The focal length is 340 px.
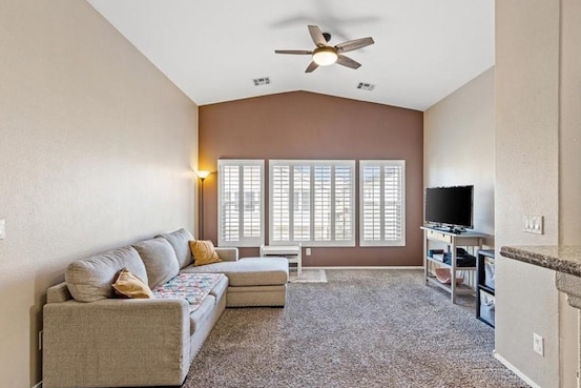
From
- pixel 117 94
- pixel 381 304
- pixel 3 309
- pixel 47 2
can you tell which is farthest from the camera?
pixel 381 304

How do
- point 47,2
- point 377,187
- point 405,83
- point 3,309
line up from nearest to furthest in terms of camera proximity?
point 3,309 < point 47,2 < point 405,83 < point 377,187

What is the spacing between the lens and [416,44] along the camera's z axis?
13.5 feet

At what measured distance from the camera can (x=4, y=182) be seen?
2.28 meters

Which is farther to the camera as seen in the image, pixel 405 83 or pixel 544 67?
pixel 405 83

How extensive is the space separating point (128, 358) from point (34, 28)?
242cm

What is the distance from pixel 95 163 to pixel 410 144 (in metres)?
5.31

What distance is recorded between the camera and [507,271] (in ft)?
9.00

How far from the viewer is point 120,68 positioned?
3734mm

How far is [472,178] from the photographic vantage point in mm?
4818

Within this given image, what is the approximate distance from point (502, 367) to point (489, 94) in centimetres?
331

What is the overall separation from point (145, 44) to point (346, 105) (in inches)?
146

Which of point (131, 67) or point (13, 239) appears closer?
point (13, 239)

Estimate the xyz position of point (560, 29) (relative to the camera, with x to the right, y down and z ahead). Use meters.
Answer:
(1.80, -1.09, 2.24)

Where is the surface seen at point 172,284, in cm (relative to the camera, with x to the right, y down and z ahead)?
(-127, 98, 374)

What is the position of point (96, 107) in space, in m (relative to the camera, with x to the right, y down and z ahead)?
(-1.81, -0.80, 3.31)

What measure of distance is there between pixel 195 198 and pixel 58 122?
3.71 m

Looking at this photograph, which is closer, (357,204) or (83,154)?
(83,154)

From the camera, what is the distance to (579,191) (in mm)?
2199

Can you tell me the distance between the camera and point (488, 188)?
14.5 ft

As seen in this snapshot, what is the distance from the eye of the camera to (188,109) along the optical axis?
19.8 feet

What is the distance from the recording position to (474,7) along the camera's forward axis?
3.26 meters

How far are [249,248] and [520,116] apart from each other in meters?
4.94
